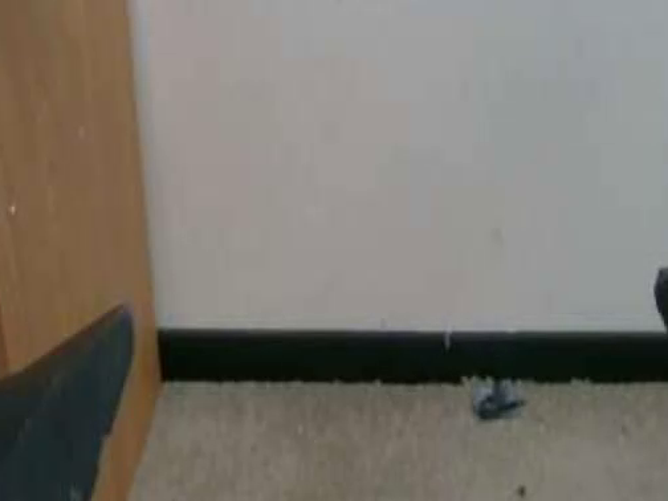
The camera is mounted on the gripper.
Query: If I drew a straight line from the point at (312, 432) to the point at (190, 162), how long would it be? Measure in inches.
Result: They're about 11.0in apart.
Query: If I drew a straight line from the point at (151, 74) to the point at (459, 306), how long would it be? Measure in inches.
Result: They're about 17.1in apart.
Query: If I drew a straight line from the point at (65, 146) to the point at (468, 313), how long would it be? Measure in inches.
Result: They're about 20.7in apart.
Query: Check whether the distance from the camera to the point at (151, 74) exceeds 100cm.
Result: no
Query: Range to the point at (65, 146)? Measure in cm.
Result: 51.9cm from the camera.
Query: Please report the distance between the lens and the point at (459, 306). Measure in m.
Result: It's 0.843m away.
